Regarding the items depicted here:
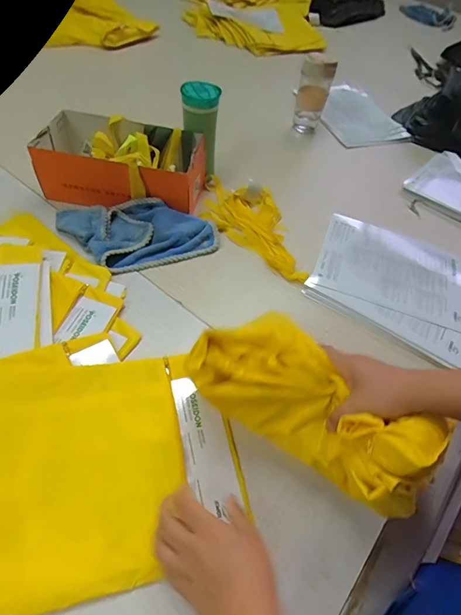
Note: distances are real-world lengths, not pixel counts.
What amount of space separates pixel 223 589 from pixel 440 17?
2.29 metres

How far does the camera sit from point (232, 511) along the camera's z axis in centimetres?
38.3

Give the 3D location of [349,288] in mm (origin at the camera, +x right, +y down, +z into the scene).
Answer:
(215, -34, 676)

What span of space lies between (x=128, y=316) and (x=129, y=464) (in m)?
0.23

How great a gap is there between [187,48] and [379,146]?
854 millimetres

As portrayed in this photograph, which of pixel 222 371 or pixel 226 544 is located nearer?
pixel 226 544

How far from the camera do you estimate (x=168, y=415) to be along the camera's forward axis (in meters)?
0.51

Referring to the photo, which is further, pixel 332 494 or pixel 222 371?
pixel 332 494

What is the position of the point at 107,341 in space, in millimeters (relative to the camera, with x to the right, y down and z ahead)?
(-182, 50, 557)

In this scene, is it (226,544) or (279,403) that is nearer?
(226,544)

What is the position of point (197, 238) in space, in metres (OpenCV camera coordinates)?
(-0.062, -0.130, 0.708)

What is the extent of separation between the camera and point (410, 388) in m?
0.38

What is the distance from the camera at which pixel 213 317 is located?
0.62 meters

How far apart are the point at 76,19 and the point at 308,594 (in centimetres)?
168.4

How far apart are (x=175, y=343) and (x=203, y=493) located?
8.53 inches

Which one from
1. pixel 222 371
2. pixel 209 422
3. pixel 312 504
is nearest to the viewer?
pixel 222 371

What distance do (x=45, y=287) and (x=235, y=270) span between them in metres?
0.32

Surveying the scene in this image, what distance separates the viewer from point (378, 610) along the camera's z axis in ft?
1.32

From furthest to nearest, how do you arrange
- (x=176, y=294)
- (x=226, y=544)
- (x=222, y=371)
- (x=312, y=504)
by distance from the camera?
(x=176, y=294) → (x=312, y=504) → (x=222, y=371) → (x=226, y=544)

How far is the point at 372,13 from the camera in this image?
1552 millimetres

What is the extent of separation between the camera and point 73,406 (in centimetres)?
48.4

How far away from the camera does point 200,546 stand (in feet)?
1.12

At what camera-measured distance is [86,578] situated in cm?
39.1
